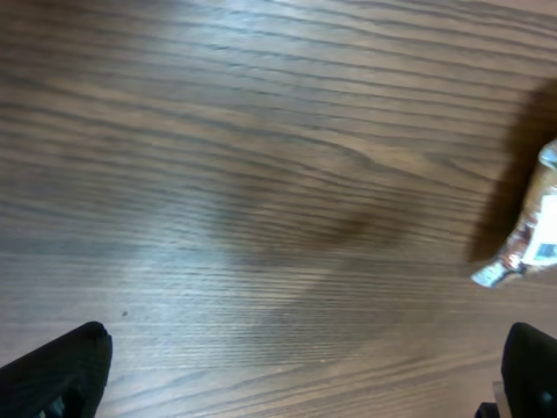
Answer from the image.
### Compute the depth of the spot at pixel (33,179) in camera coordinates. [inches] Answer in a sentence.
The z-distance from the camera to the spot at pixel (33,179) is 6.5 in.

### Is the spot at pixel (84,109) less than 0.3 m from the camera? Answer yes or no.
Yes

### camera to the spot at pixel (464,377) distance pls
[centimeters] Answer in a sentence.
The z-distance from the camera to the spot at pixel (464,377) is 33.8 cm.

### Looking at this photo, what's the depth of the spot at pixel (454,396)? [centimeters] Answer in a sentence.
The range from the camera to the spot at pixel (454,396) is 34.8 cm.

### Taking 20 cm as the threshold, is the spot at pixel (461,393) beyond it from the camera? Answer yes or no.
Yes

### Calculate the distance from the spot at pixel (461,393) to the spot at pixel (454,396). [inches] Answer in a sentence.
As the crow flies, the spot at pixel (461,393) to the spot at pixel (454,396) is 0.3 in.

